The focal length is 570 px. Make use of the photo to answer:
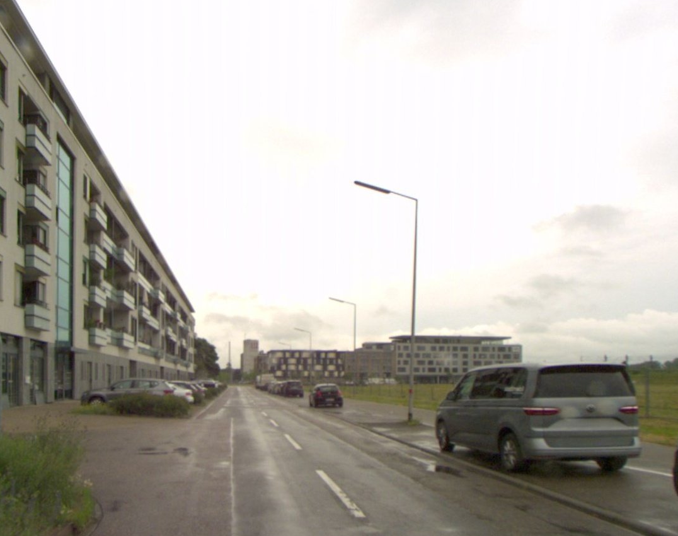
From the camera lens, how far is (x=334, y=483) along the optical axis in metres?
8.63

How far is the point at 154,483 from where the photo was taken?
8198mm

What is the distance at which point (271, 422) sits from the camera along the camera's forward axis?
66.1ft

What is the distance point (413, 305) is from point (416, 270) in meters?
1.29

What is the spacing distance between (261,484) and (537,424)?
451 centimetres

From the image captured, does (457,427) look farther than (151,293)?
No

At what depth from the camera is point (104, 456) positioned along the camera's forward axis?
36.3 feet

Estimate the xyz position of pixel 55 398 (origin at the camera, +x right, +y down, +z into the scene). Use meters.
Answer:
(-15.25, 6.70, 27.96)

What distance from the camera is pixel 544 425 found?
9.57m

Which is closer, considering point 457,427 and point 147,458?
point 147,458

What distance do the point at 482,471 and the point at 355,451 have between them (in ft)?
10.1

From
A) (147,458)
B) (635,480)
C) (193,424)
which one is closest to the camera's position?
(635,480)

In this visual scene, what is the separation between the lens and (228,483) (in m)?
8.42

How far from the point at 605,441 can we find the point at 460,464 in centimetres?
284

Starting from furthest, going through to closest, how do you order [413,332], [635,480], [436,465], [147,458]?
[413,332] → [436,465] → [147,458] → [635,480]

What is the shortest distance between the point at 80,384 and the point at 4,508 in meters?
31.8

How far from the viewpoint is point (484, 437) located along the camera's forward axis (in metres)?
11.0

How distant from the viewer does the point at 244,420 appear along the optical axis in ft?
69.9

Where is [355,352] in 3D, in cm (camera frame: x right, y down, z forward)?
(115, 743, 5148)

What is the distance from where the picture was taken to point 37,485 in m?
4.68

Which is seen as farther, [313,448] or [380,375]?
[380,375]

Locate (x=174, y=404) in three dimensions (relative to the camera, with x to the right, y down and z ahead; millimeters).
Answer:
(-6651, 5354, 21804)

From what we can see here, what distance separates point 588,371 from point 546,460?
155 centimetres
